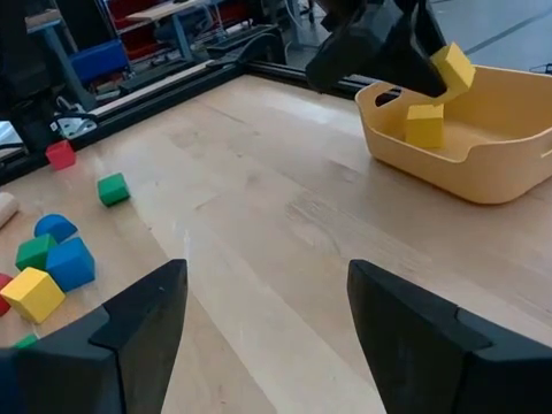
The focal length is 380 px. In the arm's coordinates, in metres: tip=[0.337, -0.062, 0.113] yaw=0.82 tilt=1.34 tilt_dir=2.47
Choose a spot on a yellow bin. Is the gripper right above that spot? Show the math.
Yellow bin: pixel (514, 121)
Going straight down, the gripper lands: below the image
Offset right in the image: about 0.199 m
Offset up in the image: about 0.213 m
Image right, in the arm's axes = (cos(yaw), sin(yaw)) = (cos(0.82), sin(0.82)) = (0.682, 0.731)
Image up, in the arm's axes = (-sin(yaw), cos(yaw)) = (-0.731, 0.682)
Move = offset right * image right + offset up * image up = 0.199 * (0.682, 0.731) + 0.213 * (-0.731, 0.682) = (-0.020, 0.291) m
New position = tip + move = (0.337, -0.062) + (-0.020, 0.291) = (0.317, 0.229) m
Distance to move = sqrt((-0.020)^2 + 0.291^2) = 0.292 m
Lined up (within 0.02 m)? 0.292 >= 0.02, so no
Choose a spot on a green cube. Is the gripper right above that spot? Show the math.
Green cube: pixel (113, 193)
Going straight down, the gripper lands: below the image
Offset right in the image: about -0.177 m
Offset up in the image: about 0.267 m
Image right, in the arm's axes = (cos(yaw), sin(yaw)) = (cos(0.82), sin(0.82)) = (0.682, 0.731)
Image up, in the arm's axes = (-sin(yaw), cos(yaw)) = (-0.731, 0.682)
Move = offset right * image right + offset up * image up = -0.177 * (0.682, 0.731) + 0.267 * (-0.731, 0.682) = (-0.316, 0.053) m
New position = tip + move = (0.337, -0.062) + (-0.316, 0.053) = (0.021, -0.009) m
Distance to move = sqrt((-0.316)^2 + 0.053^2) = 0.320 m
Lined up (within 0.02 m)? 0.320 >= 0.02, so no
